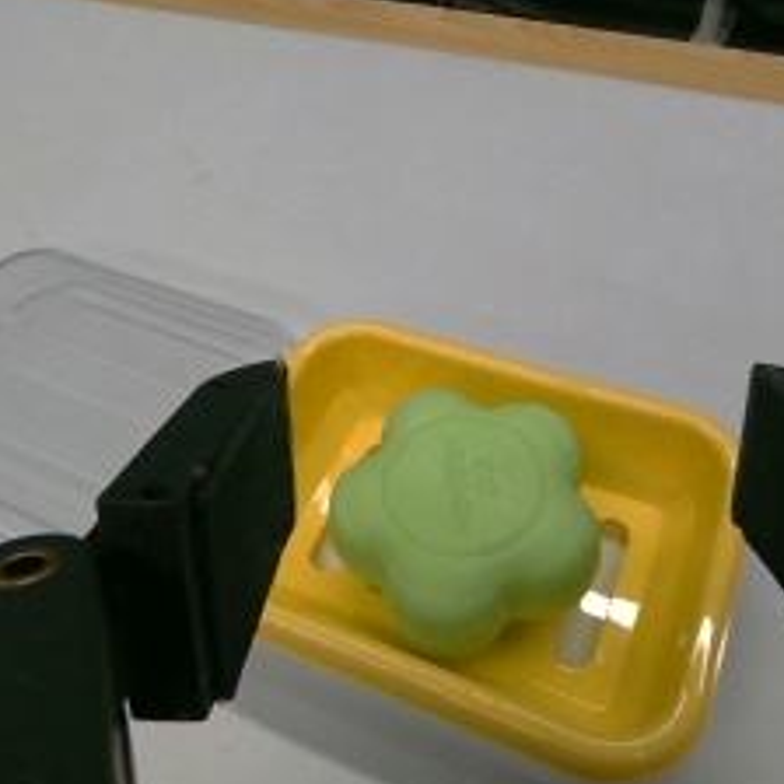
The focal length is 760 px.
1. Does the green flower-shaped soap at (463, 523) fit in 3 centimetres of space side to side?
no
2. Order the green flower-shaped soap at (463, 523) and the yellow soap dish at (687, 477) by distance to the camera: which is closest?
the green flower-shaped soap
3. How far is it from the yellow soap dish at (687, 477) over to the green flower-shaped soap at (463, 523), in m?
0.067 metres
